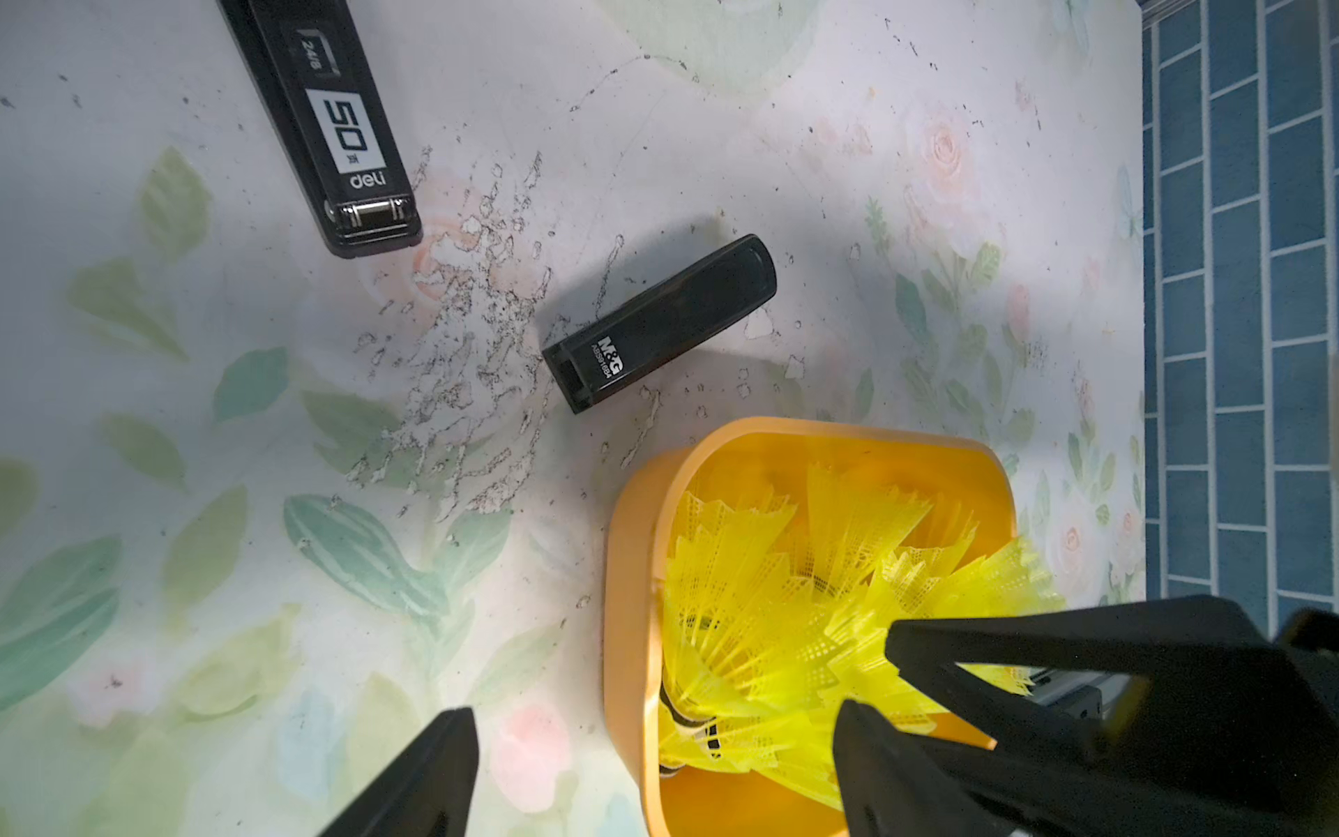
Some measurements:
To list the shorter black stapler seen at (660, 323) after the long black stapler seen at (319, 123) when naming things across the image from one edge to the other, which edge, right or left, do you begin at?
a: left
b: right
a: left
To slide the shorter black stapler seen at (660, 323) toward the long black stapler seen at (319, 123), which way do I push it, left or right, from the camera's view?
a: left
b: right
a: left
